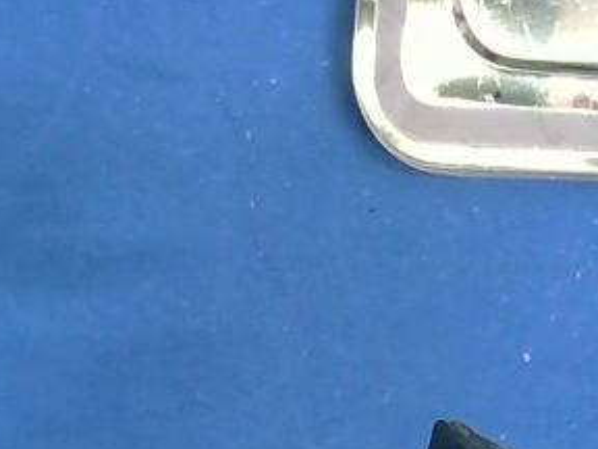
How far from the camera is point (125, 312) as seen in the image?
24.7 centimetres

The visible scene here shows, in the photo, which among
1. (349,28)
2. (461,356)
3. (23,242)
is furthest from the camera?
(461,356)

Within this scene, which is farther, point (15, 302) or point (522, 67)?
point (522, 67)

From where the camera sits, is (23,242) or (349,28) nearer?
(23,242)

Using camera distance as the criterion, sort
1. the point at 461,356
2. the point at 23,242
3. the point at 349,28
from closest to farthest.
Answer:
the point at 23,242 → the point at 349,28 → the point at 461,356

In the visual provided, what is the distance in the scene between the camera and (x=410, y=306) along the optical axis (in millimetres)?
276

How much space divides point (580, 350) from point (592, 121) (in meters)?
0.081

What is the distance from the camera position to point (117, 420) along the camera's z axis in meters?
0.249

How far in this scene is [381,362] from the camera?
0.901ft

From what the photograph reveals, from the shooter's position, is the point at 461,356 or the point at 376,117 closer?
the point at 376,117

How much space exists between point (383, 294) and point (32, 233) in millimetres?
115

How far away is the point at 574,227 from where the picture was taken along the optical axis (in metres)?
0.293

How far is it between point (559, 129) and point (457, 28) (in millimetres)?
51

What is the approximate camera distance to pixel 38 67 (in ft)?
0.763

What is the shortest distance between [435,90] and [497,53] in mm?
25

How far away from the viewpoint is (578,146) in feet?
0.945

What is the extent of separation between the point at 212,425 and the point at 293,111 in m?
0.103

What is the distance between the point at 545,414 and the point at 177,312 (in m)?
0.141

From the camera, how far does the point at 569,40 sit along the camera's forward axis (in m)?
0.283

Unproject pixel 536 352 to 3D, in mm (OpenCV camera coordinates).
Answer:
(85, 46, 292)

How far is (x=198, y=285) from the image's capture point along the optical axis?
253mm

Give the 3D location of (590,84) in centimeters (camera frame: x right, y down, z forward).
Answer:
(9.9, -4.7, 28.7)

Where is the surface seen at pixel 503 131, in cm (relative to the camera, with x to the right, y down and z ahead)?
(6.8, -3.0, 27.9)
